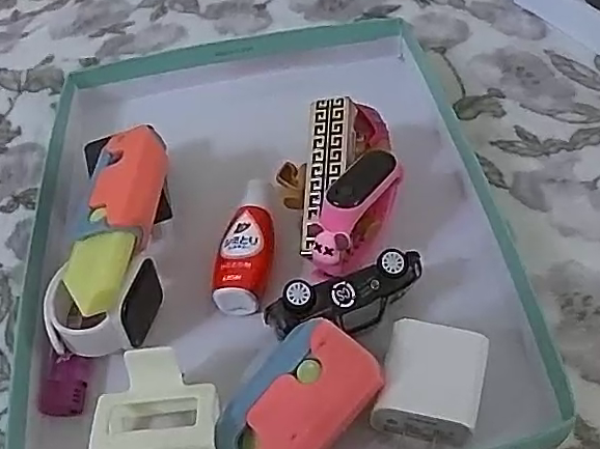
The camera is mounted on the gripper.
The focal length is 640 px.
direction to move the pink wristband to reach the shallow rectangular tray at [512, 270], left or right: right
If the robot picked up the glossy black toy car, it would carry it to the small red bottle by moving it to the left in the frame.
The white smartwatch, as compared with the glossy black toy car, is found further to the left in the image.
The coral-and-blue blocky toy is the target; the vertical direction the shallow rectangular tray at [512, 270] needs to travel in the image is down.
Which way the cream plastic hair clip moves to reach the coral-and-blue blocky toy, left or right in the image: right.
Moving the white cube-shaped charger over to the coral-and-blue blocky toy requires a horizontal shift in the frame to the left.
